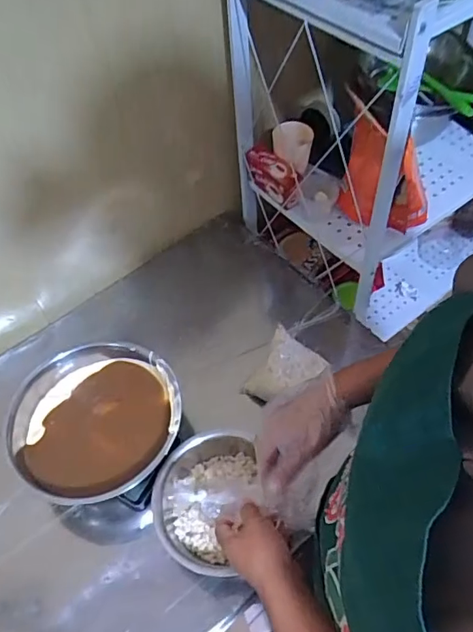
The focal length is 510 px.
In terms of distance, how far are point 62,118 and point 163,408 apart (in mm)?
462

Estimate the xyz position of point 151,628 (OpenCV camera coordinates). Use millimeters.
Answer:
(-116, 429, 687)

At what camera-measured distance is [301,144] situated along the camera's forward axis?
96.5 cm

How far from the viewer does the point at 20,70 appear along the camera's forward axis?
651 mm

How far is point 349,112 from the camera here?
107.2 cm

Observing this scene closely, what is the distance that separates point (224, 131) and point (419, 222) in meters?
0.425

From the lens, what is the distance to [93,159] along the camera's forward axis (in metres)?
0.874

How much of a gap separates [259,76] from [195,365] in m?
0.551

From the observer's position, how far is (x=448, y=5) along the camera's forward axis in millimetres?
602

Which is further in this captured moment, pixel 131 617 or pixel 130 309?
pixel 130 309

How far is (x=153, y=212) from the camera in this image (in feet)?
3.479

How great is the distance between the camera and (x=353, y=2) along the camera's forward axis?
634mm

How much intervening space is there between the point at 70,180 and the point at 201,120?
0.945 feet

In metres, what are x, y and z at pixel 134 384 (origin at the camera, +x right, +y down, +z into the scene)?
(-0.165, 0.111, 0.818)

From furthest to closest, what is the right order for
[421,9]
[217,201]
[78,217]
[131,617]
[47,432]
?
1. [217,201]
2. [78,217]
3. [47,432]
4. [131,617]
5. [421,9]

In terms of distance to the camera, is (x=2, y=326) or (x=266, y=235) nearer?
(x=2, y=326)

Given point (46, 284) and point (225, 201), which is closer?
point (46, 284)

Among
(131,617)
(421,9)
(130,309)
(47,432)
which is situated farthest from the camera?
(130,309)

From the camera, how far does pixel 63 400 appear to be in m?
0.805

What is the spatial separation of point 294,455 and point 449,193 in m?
0.690

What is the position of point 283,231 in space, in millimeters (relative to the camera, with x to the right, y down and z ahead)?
(109, -193, 1168)

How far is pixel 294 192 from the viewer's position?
0.932 metres

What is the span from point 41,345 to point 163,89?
1.681 feet
